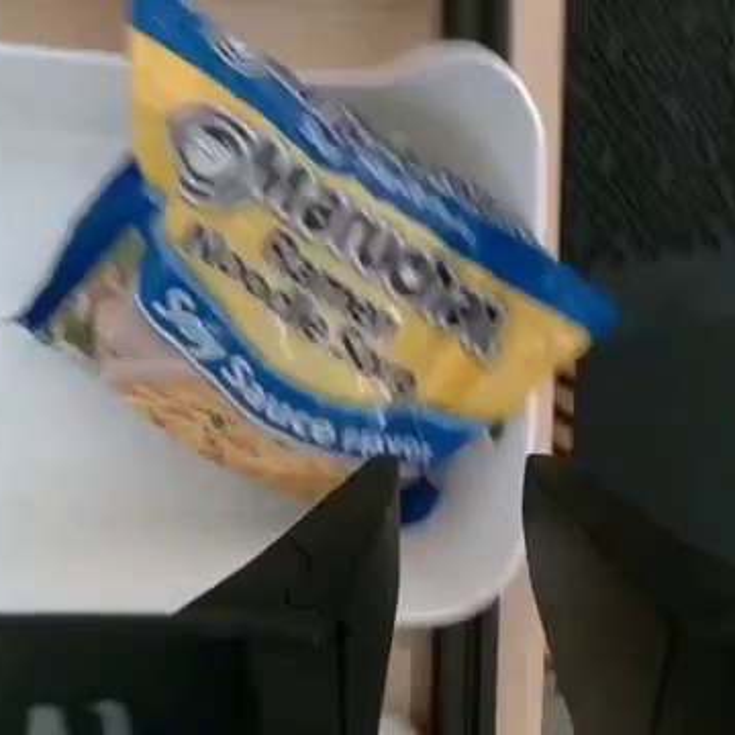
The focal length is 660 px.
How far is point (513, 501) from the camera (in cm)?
17.6
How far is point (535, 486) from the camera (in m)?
0.093
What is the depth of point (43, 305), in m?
0.191
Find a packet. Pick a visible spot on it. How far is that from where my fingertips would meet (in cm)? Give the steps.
Where the fingertips would meet: at (466, 482), depth ≈ 10.9 cm
Packet: at (301, 292), depth ≈ 15.7 cm
Ahead = object depth - fingertip depth = 15.7 - 10.9 = 4.8 cm
Right of the fingertips ≈ -3.5 cm
Down from the fingertips ≈ -3.7 cm
Distance = √(ahead² + right² + down²) = √(4.8² + (-3.5)² + (-3.7)²) = 7.0 cm
